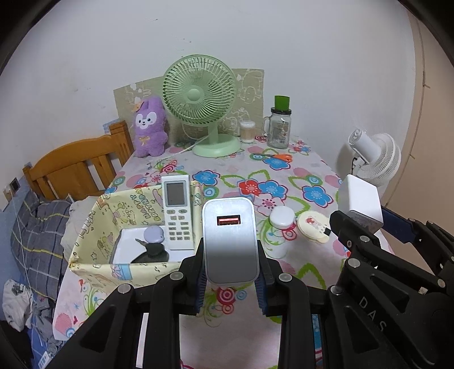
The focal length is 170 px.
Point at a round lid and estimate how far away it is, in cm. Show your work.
Position in the image: (283, 215)
Edge pixels: (270, 213), (293, 221)
Span in the image = √((293 − 270)² + (221 − 213)²) = 24 px
Real span ≈ 4.6 cm
Depth = focal length × real span ÷ span in the image = 170 × 4.6 ÷ 24 = 32.6 cm
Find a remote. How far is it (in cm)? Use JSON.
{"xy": [175, 186], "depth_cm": 25.8}
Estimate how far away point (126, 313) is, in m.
0.05
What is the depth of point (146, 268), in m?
0.16
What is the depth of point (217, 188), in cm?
41.9
